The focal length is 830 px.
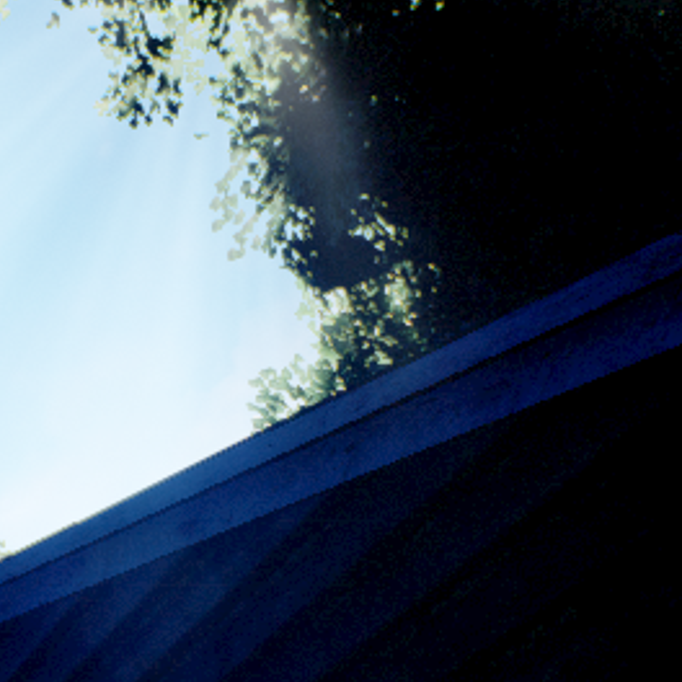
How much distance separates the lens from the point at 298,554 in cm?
291

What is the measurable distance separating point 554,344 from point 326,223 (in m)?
16.0

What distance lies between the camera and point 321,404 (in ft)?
7.19

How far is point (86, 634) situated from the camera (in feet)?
11.3

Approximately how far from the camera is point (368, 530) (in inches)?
110

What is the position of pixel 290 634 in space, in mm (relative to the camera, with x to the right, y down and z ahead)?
(-182, 1073, 2914)

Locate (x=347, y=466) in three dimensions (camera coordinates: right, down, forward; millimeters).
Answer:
(8, 347, 2245)

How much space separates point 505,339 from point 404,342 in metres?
16.8

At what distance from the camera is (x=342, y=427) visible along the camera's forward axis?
2.19 meters

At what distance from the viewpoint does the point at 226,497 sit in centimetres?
244

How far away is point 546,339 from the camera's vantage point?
79.5 inches

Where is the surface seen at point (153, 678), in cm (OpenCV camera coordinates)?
(-77, 142, 323)

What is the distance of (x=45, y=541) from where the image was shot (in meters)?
2.71

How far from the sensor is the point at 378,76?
56.0ft
